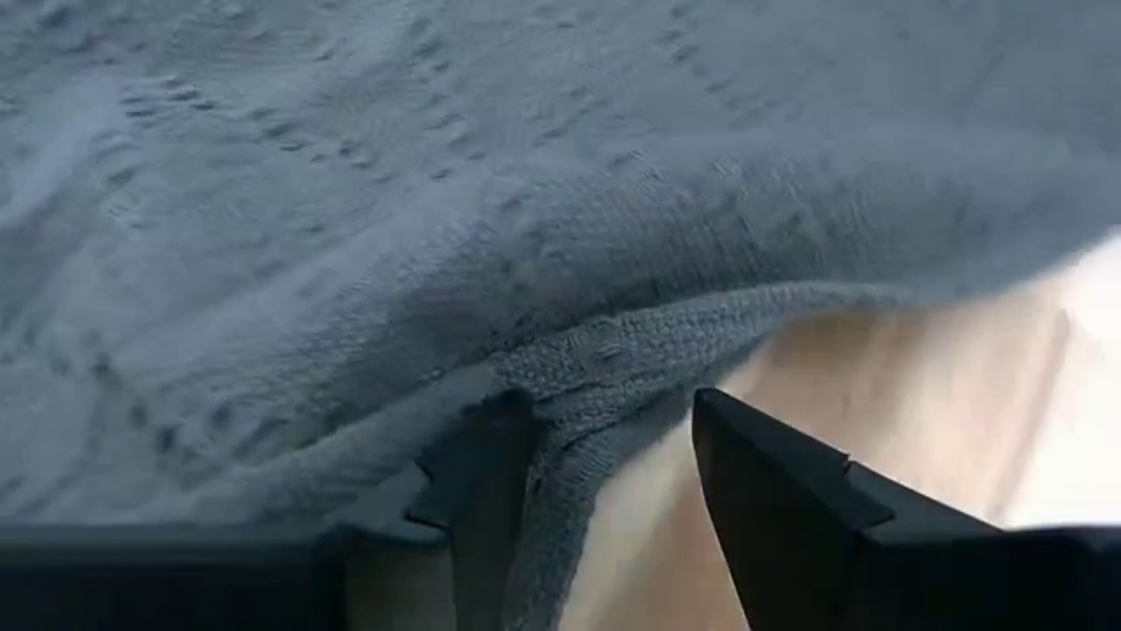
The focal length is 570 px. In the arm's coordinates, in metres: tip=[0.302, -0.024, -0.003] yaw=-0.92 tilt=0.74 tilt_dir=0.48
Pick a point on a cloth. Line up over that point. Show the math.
Cloth: pixel (375, 209)
Going straight down, the gripper lands at: (617, 420)
Offset right in the image ≈ -0.050 m
Offset up in the image ≈ 0.043 m
Image right, in the arm's axes = (cos(yaw), sin(yaw)) = (cos(-0.92), sin(-0.92)) = (0.606, -0.796)
Image up, in the arm's axes = (-sin(yaw), cos(yaw)) = (0.796, 0.606)
Move = offset right × image right + offset up × image up = -0.050 × (0.606, -0.796) + 0.043 × (0.796, 0.606) = (0.004, 0.066) m
Goal = tip + move = (0.302, -0.024) + (0.004, 0.066) = (0.306, 0.042) m
Length of the move = √(0.004² + 0.066²) = 0.066 m
Lined up to begin with (within 0.02 m)? 0.066 ≥ 0.02, so no
